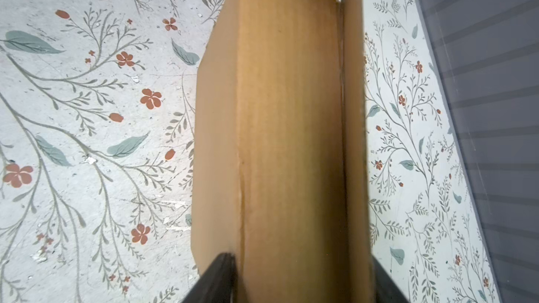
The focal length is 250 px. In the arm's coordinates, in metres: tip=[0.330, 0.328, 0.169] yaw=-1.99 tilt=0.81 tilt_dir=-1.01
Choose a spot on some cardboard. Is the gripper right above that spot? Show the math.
Cardboard: at (280, 199)
Spot straight below the gripper: (293, 267)
Gap right in the picture ≈ -0.005 m
Gap up in the picture ≈ 0.023 m
Picture right, in the arm's axes = (cos(yaw), sin(yaw)) = (cos(-1.99), sin(-1.99)) = (-0.407, -0.913)
Picture up, in the arm's axes = (-sin(yaw), cos(yaw)) = (0.913, -0.407)
Move = gap right · picture right + gap up · picture up = -0.005 · (-0.407, -0.913) + 0.023 · (0.913, -0.407) = (0.023, -0.005) m
Goal = tip + move = (0.330, 0.328) + (0.023, -0.005) = (0.353, 0.323) m
Distance to move = √(0.023² + (-0.005)²) = 0.024 m
Lined up (within 0.02 m)? 0.024 ≥ 0.02, so no
